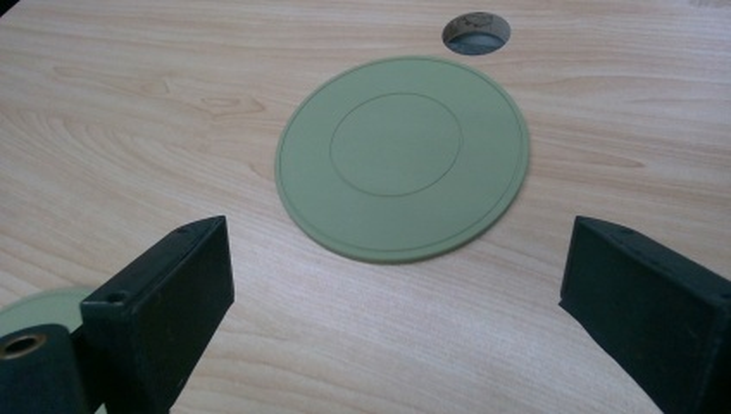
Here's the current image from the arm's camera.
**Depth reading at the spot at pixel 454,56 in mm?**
The depth is 276 mm.

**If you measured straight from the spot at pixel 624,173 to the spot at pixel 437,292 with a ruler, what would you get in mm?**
Around 125 mm, point to point.

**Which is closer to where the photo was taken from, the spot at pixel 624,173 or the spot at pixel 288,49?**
It looks like the spot at pixel 624,173 is nearer.

